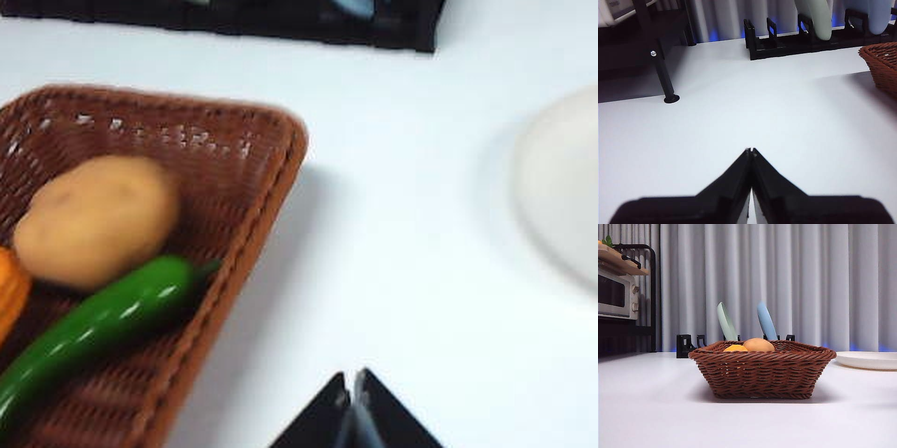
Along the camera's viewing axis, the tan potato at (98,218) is 356 mm out.
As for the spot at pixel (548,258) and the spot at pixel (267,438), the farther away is the spot at pixel (548,258).
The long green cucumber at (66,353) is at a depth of 335 mm.
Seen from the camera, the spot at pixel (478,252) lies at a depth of 410 mm.
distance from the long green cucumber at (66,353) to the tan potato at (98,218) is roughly 67 mm
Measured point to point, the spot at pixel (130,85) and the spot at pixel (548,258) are 360 mm apart.
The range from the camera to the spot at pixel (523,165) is 430 mm.
